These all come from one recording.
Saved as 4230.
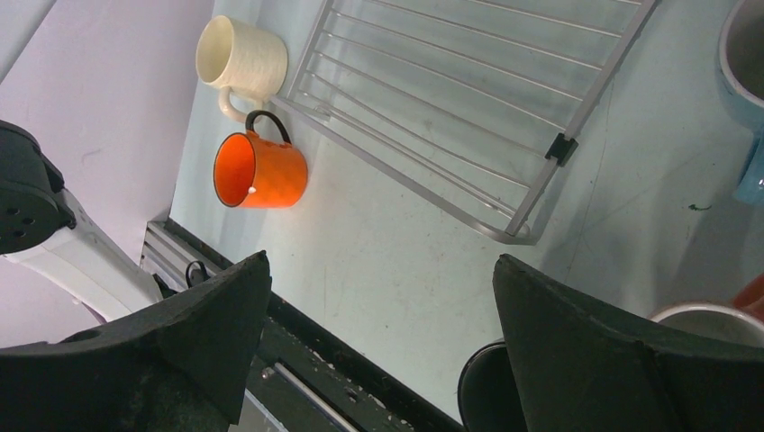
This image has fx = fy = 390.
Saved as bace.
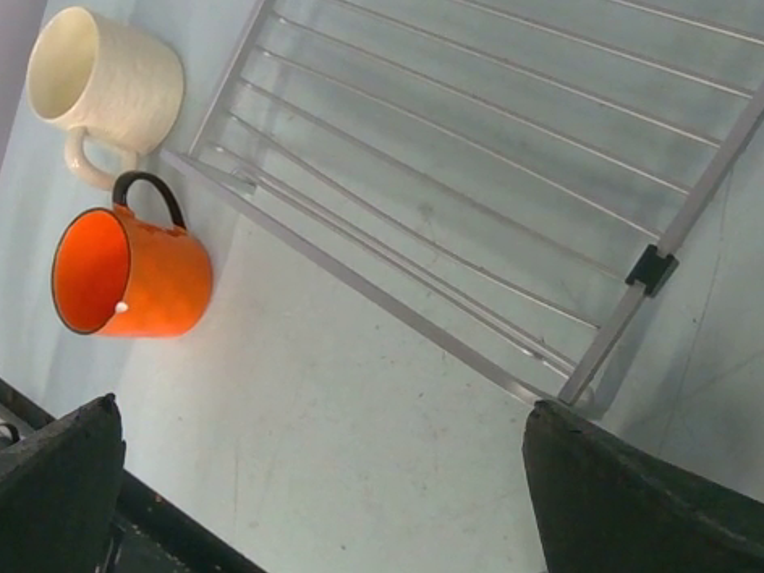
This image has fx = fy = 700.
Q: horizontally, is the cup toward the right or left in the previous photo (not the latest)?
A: left
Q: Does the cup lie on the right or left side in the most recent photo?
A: left
